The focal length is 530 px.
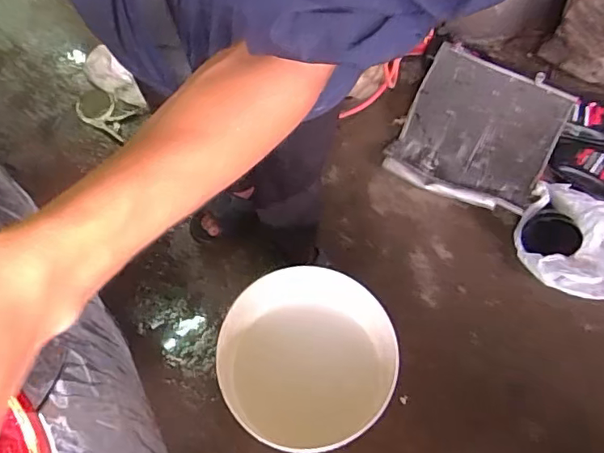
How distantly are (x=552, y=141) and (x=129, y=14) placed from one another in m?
1.128

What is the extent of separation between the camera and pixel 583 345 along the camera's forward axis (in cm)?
125.9

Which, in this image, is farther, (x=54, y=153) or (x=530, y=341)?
(x=54, y=153)

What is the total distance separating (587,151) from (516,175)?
0.554 ft

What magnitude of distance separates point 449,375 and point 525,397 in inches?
6.48

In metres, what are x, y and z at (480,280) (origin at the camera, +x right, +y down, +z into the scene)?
(0.415, 0.123, 1.291)

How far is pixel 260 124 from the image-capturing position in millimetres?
322

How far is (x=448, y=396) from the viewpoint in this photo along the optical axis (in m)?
1.237

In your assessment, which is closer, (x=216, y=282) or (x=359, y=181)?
(x=216, y=282)

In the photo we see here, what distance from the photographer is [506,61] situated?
4.760 ft

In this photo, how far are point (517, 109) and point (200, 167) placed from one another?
126.8cm

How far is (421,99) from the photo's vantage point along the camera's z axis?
4.727 ft

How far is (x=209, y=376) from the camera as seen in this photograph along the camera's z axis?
120.0cm

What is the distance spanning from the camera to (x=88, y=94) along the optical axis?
1.528 m

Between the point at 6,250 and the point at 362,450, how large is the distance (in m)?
1.079

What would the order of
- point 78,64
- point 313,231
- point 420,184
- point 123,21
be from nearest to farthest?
point 123,21 → point 313,231 → point 420,184 → point 78,64

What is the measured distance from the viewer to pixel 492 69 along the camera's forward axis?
4.652ft

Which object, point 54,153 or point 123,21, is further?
point 54,153

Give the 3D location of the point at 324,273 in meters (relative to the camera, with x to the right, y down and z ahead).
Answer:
(0.040, 0.086, 1.014)

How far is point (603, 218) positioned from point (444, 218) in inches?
13.11

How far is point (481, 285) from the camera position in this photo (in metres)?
1.285

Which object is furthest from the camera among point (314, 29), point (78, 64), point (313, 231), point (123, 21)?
point (78, 64)

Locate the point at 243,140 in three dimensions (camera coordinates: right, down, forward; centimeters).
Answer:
(-3.6, -5.2, 31.7)
